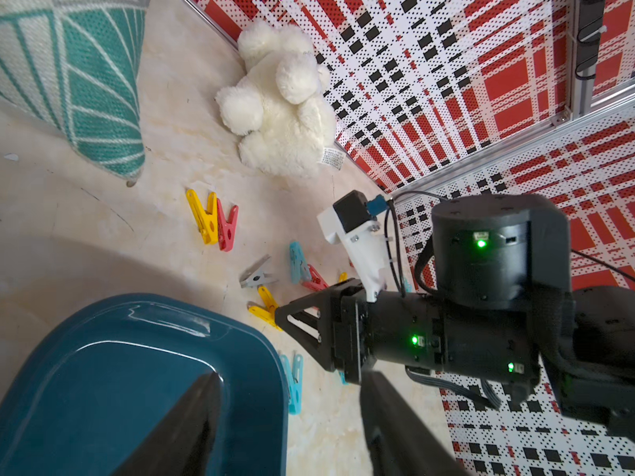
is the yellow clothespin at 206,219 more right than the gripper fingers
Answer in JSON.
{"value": false}
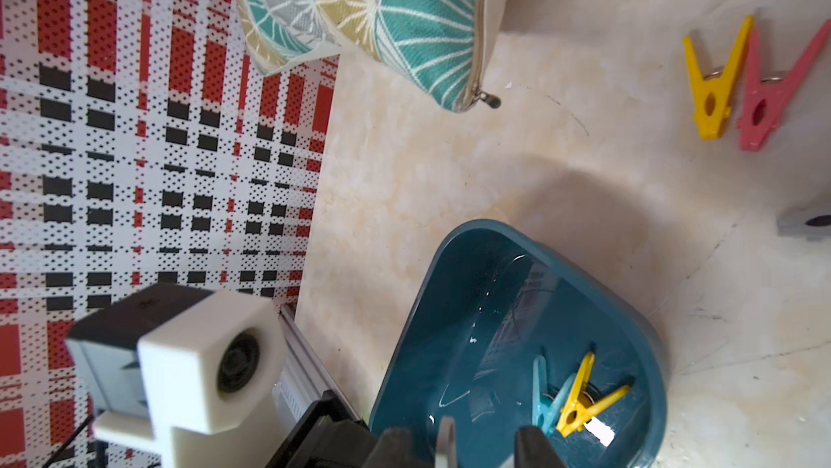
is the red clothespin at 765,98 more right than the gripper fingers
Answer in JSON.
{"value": true}
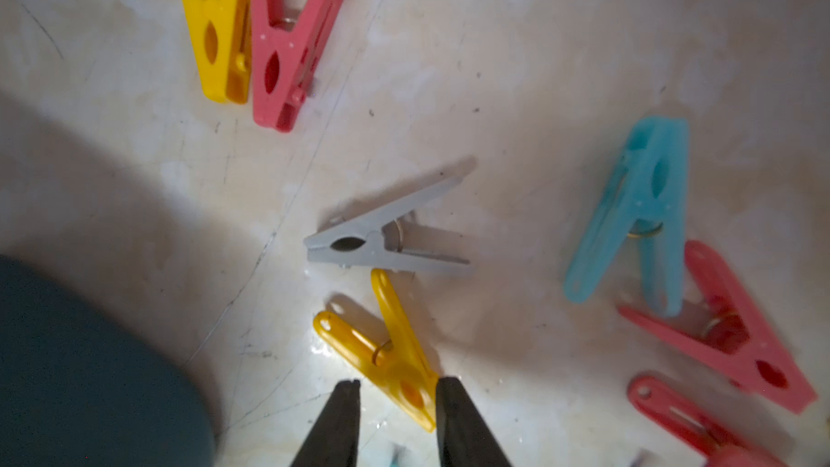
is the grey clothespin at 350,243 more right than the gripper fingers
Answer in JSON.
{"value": false}
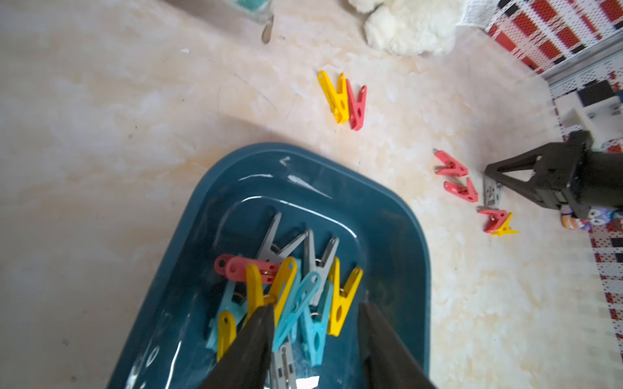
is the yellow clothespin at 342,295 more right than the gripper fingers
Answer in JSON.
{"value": true}
